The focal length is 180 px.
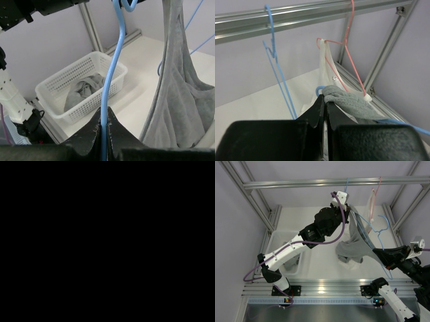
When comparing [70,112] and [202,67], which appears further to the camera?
[202,67]

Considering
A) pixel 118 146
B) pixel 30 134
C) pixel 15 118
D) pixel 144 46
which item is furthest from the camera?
pixel 144 46

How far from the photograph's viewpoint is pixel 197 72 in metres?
0.775

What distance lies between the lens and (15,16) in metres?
0.277

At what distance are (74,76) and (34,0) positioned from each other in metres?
0.647

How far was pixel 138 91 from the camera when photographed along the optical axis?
0.779 meters

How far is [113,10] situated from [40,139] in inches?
31.94

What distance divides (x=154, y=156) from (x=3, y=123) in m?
0.886

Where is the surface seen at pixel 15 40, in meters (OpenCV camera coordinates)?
(-0.402, -0.173, 0.805)

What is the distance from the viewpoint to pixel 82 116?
2.372 ft

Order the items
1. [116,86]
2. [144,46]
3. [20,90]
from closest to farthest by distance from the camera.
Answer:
[116,86]
[20,90]
[144,46]

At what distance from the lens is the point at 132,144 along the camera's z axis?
0.255 ft

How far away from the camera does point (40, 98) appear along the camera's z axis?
0.736m

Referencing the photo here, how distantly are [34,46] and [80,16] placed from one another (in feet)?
0.934

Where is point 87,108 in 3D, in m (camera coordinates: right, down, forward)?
(-0.076, 0.110, 0.709)

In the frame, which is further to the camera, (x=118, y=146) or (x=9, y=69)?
(x=9, y=69)

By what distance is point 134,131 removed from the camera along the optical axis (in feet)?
2.083

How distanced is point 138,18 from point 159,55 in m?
0.277

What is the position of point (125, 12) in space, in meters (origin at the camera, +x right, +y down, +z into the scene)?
(0.108, -0.410, 1.118)

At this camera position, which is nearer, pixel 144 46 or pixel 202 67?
pixel 202 67

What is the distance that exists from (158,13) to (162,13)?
0.066 feet

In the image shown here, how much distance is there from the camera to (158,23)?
3.175 ft

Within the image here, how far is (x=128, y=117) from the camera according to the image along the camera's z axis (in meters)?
0.688
